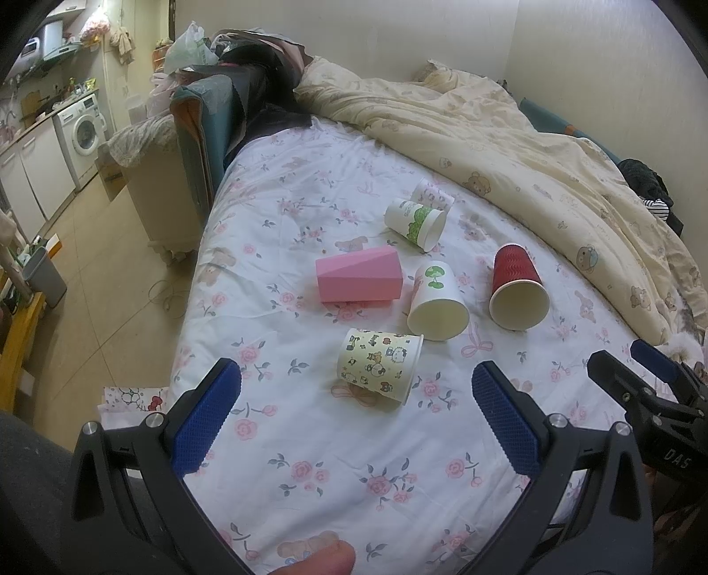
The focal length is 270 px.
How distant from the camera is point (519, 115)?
88.0 centimetres

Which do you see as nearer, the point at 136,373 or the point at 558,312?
the point at 558,312

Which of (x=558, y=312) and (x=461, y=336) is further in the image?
(x=558, y=312)

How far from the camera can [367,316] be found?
0.32m

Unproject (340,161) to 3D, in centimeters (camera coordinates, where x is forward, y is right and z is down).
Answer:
(56.4, -3.4, -27.2)

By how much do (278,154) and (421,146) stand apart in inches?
13.45

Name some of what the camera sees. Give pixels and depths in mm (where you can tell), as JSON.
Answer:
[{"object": "green-banded cup", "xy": [413, 220], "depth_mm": 389}, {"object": "red cup", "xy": [516, 286], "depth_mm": 298}, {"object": "green motif", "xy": [434, 272], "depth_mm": 315}, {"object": "grey bin", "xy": [44, 274]}, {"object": "pink faceted cup", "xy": [359, 274], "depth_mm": 301}, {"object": "cartoon-print cup", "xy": [380, 365], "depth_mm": 228}]

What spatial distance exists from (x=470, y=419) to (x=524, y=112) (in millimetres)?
1625

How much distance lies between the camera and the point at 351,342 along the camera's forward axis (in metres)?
0.24

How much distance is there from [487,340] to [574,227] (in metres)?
0.34

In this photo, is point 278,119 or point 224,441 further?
point 278,119

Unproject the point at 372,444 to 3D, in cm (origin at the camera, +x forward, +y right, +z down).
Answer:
(22.3, 1.6, 15.0)

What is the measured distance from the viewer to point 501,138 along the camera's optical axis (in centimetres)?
72.8

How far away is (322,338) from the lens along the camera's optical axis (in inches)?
11.68

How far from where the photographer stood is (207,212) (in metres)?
0.51

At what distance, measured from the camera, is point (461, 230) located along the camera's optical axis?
47.5 centimetres

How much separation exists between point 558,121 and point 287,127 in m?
1.29

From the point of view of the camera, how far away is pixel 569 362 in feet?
0.97
